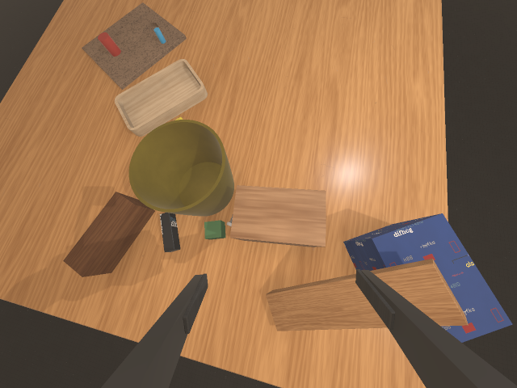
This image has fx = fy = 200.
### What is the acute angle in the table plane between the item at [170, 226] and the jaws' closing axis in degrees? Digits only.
77

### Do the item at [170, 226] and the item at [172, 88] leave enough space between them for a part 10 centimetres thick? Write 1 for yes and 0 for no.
1

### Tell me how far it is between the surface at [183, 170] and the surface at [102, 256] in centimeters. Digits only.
19

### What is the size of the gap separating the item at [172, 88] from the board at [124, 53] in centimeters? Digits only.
4

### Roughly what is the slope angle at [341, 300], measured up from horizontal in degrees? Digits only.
38

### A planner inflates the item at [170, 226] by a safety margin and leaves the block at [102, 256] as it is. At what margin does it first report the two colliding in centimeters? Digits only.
3

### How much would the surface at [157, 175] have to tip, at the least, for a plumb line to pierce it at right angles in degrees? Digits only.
83

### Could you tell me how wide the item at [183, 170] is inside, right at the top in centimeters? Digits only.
13

